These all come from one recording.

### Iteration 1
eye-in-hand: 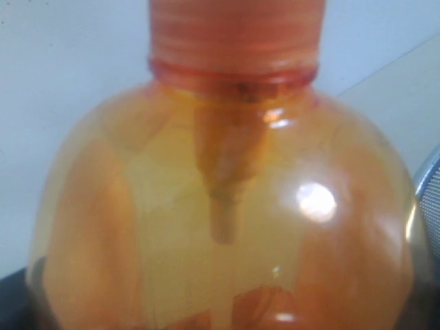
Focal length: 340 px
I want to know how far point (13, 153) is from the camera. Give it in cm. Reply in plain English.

It's 39.5cm away.

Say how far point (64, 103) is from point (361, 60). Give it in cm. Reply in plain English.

Roughly 33.5cm in a straight line.


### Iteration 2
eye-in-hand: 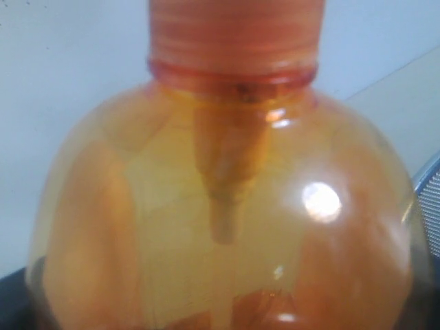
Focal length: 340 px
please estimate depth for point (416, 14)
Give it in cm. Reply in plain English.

I'd estimate 36.4cm.


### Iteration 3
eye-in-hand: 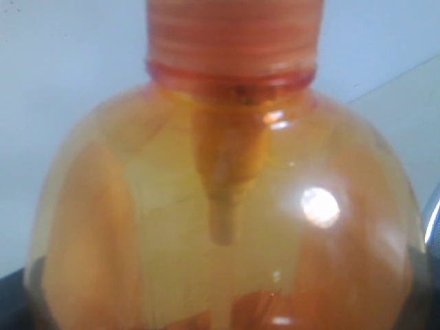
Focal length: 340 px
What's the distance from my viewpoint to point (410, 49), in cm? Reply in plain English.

37.6cm.


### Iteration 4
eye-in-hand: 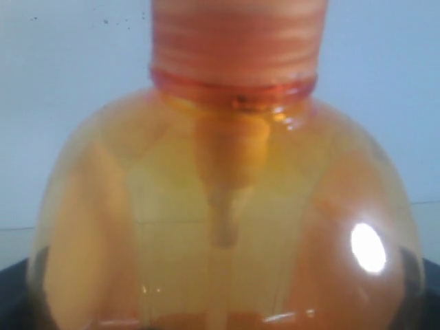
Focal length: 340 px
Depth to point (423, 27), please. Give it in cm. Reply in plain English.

Depth: 34.7cm.


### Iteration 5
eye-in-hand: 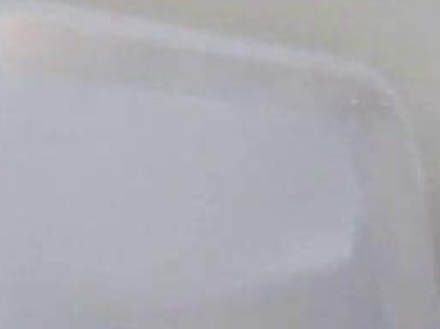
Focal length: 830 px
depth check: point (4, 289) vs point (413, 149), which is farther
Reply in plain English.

Point (413, 149).


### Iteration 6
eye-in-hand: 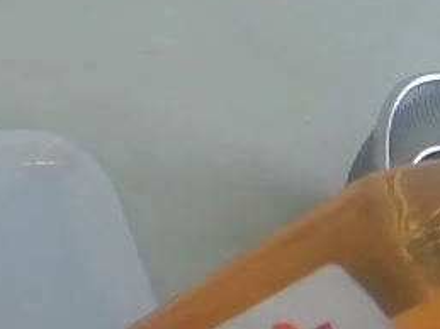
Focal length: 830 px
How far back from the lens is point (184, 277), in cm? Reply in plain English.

About 36.7cm from the camera.

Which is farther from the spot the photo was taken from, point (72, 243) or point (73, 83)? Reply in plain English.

Point (73, 83) is deeper.

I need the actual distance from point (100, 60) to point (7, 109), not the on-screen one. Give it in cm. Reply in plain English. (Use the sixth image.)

Somewhere around 6.8cm.

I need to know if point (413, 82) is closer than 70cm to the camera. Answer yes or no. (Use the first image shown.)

Yes

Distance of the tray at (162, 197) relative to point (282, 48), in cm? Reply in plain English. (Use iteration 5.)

About 8.3cm.

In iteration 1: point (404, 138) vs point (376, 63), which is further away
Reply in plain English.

Looks like point (376, 63).

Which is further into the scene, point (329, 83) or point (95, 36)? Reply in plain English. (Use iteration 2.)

Point (329, 83) lies farther out.

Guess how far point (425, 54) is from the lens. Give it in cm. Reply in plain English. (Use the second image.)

It's roughly 38.9cm from the lens.

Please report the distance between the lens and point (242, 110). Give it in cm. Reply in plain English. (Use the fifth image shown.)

Estimated at 26.4cm.

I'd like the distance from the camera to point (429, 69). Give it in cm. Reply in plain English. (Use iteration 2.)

I'd say 37.0cm.

